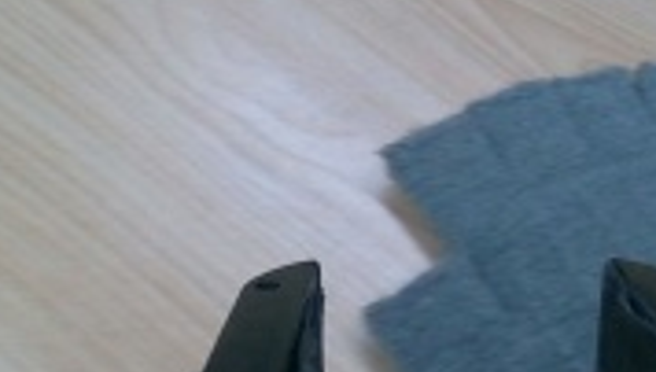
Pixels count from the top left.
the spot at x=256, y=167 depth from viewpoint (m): 0.215
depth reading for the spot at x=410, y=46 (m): 0.232
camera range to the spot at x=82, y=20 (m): 0.244
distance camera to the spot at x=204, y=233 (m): 0.206
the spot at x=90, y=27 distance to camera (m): 0.243
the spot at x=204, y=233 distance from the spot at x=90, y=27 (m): 0.077
